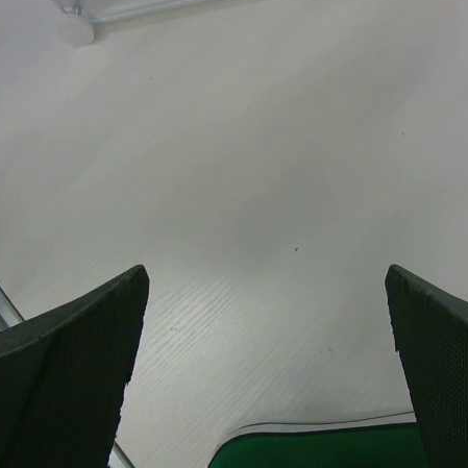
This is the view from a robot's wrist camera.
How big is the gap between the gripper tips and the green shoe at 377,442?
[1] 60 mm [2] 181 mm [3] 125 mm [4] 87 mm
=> [2]
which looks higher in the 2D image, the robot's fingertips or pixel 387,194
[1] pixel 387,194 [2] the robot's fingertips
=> [1]
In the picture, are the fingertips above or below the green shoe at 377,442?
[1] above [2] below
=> [1]
